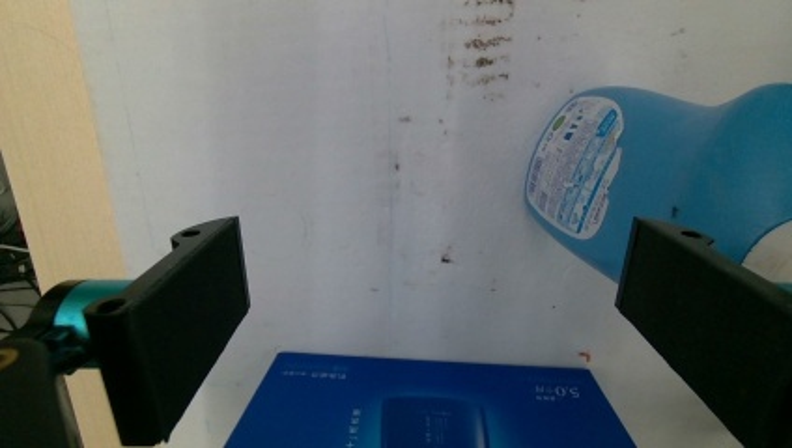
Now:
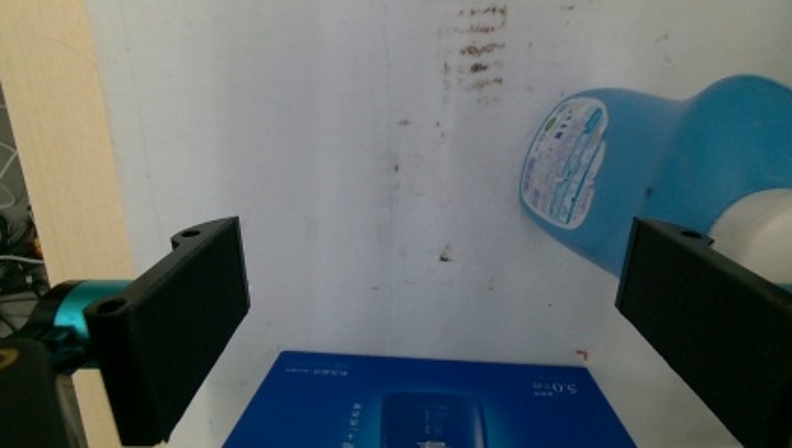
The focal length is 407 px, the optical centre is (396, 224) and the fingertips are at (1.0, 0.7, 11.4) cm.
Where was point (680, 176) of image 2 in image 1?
[710, 195]
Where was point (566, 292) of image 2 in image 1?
[570, 294]
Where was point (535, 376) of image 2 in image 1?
[537, 378]
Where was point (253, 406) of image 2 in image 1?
[251, 408]
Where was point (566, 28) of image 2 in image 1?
[577, 21]
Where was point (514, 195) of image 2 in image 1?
[519, 195]
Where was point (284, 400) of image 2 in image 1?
[282, 405]
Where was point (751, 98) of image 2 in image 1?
[787, 111]
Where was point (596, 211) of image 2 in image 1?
[611, 224]
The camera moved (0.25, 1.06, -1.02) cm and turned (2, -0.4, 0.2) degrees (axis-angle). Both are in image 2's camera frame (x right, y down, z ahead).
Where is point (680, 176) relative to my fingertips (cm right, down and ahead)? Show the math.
In image 1: (710, 195)
Lens distortion: small
Corrected for the turn = (710, 195) rotated by (-2, 0.4, -0.2) degrees = (714, 208)
Disparity in x = 714 − 680 = 34 px
Pixels from centre = 714 − 396 = 318 px
Depth = (focal length × move right − pixels from centre × move ahead) ÷ disparity = (407 × 0.25 − 318 × (-1.02)) ÷ 34 = (101.75 − (-324.36)) ÷ 34 = 426.11 ÷ 34 = 12.5 cm
Right of the camera = (x − centre x) × depth ÷ focal length = (680 − 396) × 12.5 ÷ 407 = 8.7 cm
Down from the camera = (y − centre y) × depth ÷ focal length = (176 − 224) × 12.5 ÷ 407 = -1.5 cm
Offset = (right, down, depth) − fingertips = (8.7, -1.5, 12.5) − (1.0, 0.7, 11.4) = (7.7, -2.2, 1.1) cm
Would closing now pinch that exact spot? no
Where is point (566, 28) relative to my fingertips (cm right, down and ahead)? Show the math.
In image 1: (577, 21)
Lens distortion: small
Corrected for the turn = (577, 21) rotated by (-2, 0.4, -0.2) degrees = (577, 37)
Disparity in x = 577 − 566 = 11 px
Pixels from centre = 577 − 396 = 181 px
Depth = (focal length × move right − pixels from centre × move ahead) ÷ disparity = (407 × 0.25 − 181 × (-1.02)) ÷ 11 = (101.75 − (-184.62)) ÷ 11 = 286.37 ÷ 11 = 26.0 cm
Right of the camera ≈ 11.1 cm
Down from the camera ≈ -12.7 cm
Offset = (right, down, depth) − fingertips = (11.1, -12.7, 26.0) − (1.0, 0.7, 11.4) = (10.1, -13.4, 14.6) cm
Would closing now pinch that exact spot? no
